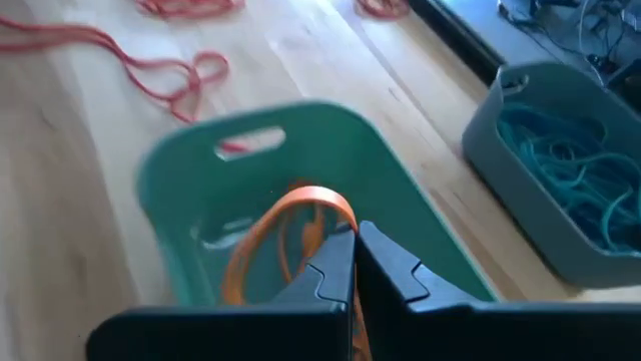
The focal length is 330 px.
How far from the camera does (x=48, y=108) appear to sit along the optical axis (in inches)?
7.22

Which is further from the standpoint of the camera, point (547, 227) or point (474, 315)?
point (547, 227)

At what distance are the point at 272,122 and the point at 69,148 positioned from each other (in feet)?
0.385

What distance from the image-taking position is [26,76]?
0.627 feet

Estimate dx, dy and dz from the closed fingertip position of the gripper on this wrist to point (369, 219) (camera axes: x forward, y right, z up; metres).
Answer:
(0.062, 0.012, -0.002)

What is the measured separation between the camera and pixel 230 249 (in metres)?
0.164

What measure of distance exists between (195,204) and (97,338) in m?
0.129

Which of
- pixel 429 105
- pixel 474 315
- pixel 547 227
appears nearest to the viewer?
pixel 474 315

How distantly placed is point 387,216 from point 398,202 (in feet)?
0.037

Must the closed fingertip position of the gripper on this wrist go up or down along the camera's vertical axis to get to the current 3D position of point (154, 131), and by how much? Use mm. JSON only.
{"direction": "up", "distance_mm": 47}

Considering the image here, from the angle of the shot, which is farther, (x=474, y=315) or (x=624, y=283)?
(x=624, y=283)

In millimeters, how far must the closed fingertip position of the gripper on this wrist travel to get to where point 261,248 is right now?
74

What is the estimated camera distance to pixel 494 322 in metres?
0.034

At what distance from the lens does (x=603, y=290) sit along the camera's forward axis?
21.2cm

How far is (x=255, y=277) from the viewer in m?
0.159

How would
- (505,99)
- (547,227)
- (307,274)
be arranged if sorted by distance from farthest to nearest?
(505,99), (547,227), (307,274)

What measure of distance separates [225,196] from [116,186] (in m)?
0.058

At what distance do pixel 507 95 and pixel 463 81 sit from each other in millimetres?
76

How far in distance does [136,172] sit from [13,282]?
0.223 feet

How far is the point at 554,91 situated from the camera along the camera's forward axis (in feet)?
0.807

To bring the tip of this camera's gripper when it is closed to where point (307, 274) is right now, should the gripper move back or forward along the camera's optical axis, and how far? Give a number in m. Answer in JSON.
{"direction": "back", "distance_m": 0.040}

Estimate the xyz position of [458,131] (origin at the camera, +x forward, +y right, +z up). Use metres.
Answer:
(0.263, 0.106, 0.039)

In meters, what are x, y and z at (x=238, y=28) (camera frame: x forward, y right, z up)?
(0.265, -0.072, 0.124)

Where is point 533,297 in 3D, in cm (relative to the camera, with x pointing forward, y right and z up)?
(19.7, 12.6, -7.2)

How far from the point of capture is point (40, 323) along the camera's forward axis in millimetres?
131

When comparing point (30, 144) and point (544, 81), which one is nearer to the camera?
point (30, 144)

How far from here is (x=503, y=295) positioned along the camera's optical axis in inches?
7.59
